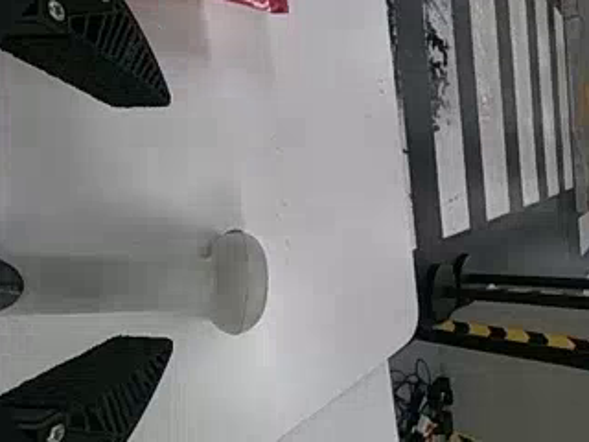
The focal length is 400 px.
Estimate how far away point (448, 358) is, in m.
2.241
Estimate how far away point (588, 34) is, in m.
5.911
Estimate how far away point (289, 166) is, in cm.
36.9
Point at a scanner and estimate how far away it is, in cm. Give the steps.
Location: (238, 282)
Edges: (233, 229), (240, 332)
Apparent size = √((240 − 233)² + (332 − 229)²) = 103 px
True size ≈ 6.5 cm
Distance = focal length × true size ÷ apparent size = 400 × 6.5 ÷ 103 = 25.2 cm
